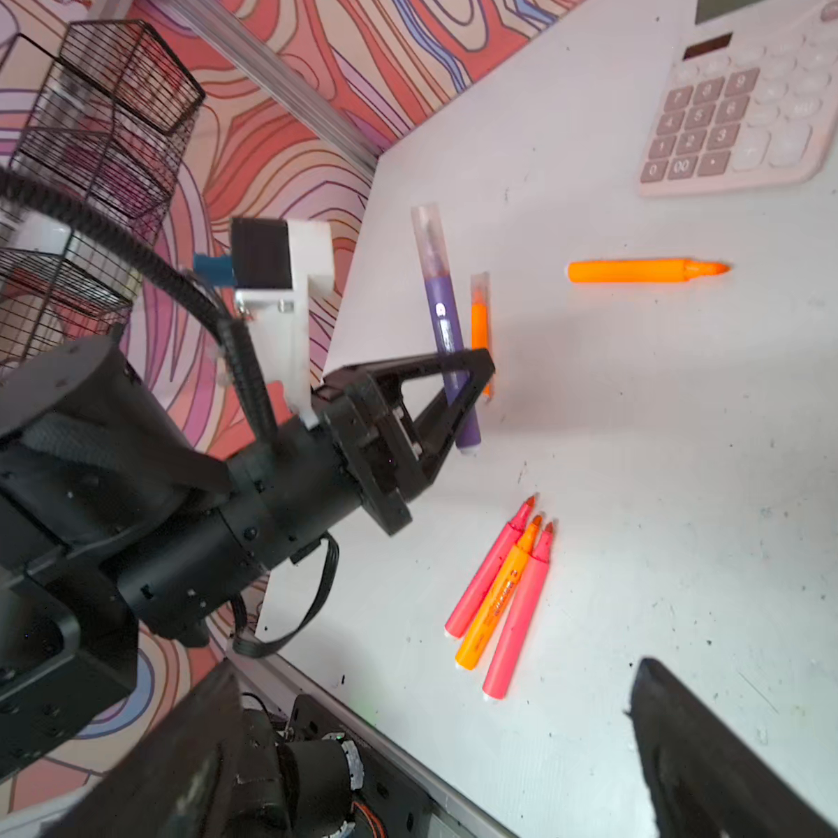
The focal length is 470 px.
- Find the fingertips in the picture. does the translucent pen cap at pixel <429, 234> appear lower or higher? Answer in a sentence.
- In the picture, the translucent pen cap at pixel <429, 234> appears higher than the fingertips.
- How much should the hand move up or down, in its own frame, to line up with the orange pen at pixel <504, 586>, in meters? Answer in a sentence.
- For the arm to point straight at the orange pen at pixel <504, 586>, its up/down shift in the tool frame is 0.168 m down.
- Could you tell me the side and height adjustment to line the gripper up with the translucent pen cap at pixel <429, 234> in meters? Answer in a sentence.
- Move 0.004 m to the right and 0.057 m up.
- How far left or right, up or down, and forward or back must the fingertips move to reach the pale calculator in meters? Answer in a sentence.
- That's 0.223 m to the right, 0.142 m up and 0.303 m forward.
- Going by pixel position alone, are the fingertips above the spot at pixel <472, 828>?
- Yes.
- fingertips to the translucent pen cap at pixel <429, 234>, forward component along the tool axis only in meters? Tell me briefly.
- Around 0.200 m to go.
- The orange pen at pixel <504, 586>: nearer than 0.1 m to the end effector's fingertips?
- No.
